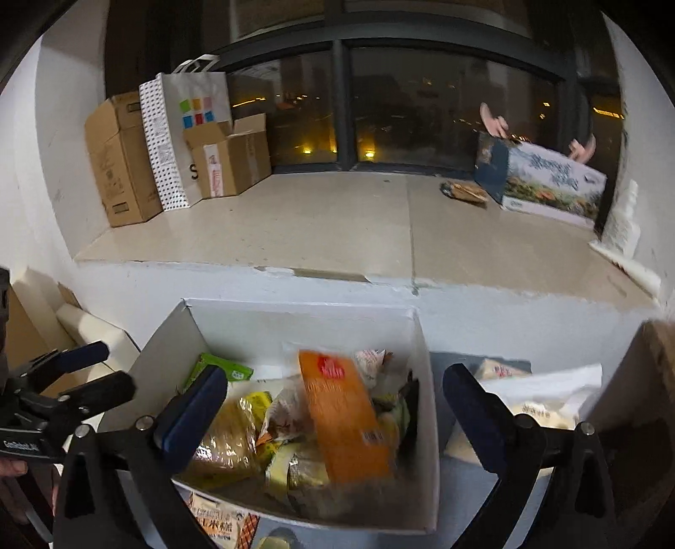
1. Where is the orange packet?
The orange packet is in the open white box below the windowsill.
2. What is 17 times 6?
It's 102.
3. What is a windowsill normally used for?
It finishes the bottom of a window and can serve as a ledge for holding things.
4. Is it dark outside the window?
Yes, it's dark outside.
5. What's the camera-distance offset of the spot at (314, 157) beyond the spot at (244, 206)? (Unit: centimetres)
About 21.6 cm.
